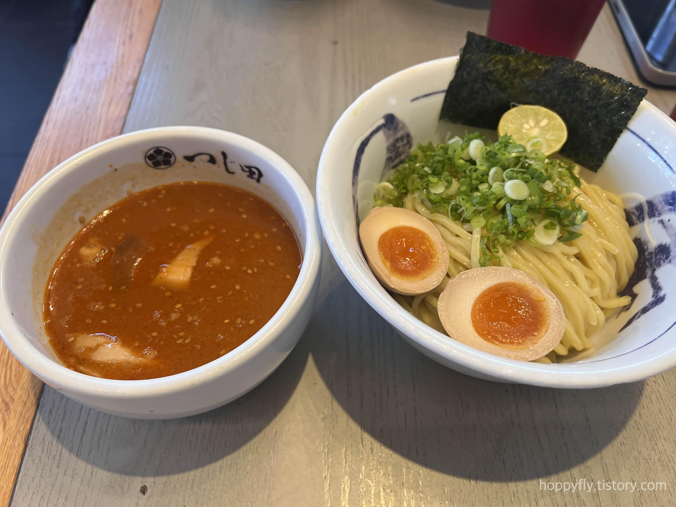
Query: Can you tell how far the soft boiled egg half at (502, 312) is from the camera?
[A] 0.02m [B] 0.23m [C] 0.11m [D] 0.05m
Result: [B]
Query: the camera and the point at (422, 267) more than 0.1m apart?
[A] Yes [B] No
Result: [A]
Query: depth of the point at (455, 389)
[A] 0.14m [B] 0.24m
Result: [B]
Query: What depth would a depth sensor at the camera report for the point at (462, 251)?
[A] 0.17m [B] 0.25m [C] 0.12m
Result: [B]
